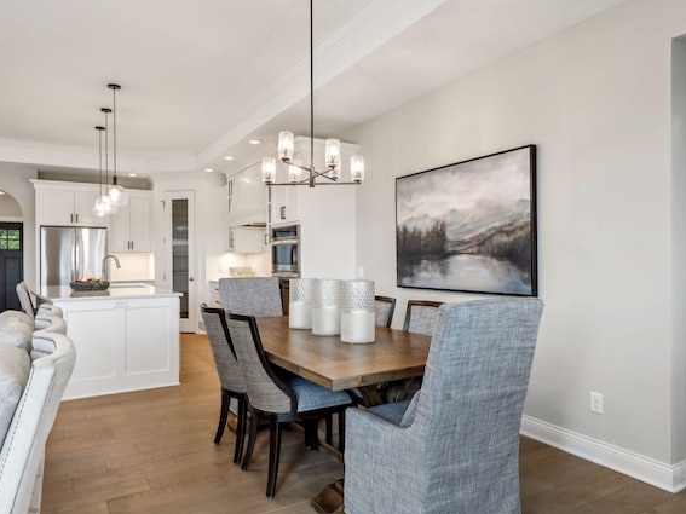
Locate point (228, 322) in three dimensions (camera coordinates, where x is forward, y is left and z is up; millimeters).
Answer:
(2444, 591, -335)

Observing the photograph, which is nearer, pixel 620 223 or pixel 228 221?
pixel 620 223

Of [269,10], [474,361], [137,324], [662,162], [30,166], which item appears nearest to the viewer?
[474,361]

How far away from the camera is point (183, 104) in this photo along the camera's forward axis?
16.1 feet

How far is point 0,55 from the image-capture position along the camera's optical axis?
3685 mm

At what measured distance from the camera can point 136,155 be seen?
714 cm

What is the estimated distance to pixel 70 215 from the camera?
7.13 m

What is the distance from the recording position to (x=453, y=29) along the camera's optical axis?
2888mm

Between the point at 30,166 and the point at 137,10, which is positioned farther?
the point at 30,166

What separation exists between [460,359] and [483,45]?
7.71 ft

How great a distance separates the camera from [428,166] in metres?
3.99

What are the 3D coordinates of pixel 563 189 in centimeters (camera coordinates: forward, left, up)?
(294, -136, 42)

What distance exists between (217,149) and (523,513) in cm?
523

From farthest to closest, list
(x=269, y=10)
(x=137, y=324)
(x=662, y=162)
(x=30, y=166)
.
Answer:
(x=30, y=166), (x=137, y=324), (x=269, y=10), (x=662, y=162)

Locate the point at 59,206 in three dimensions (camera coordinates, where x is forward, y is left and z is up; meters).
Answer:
(7.06, 4.20, 0.75)

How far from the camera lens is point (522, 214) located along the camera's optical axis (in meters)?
3.14

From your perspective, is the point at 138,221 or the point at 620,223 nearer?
the point at 620,223

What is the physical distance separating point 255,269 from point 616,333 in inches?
217

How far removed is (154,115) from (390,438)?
472 cm

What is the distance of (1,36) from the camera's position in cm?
339

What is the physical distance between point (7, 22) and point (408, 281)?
3.48 meters

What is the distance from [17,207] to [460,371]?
9.68m

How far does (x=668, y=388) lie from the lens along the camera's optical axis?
244 cm
